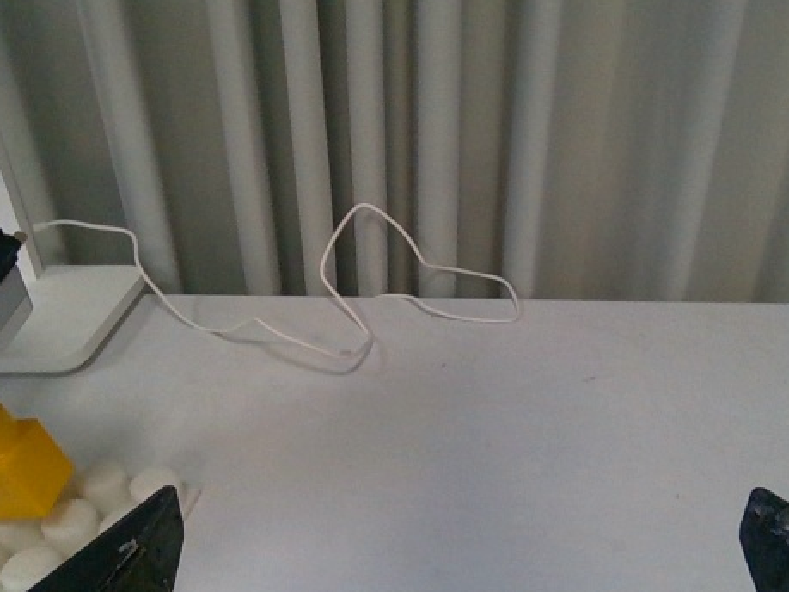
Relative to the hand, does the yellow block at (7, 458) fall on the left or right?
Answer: With the gripper as reference, the yellow block at (7, 458) sits to the left.
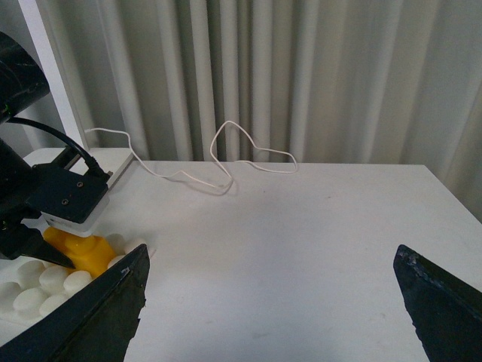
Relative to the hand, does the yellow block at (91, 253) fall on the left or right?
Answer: With the gripper as reference, the yellow block at (91, 253) sits to the left.
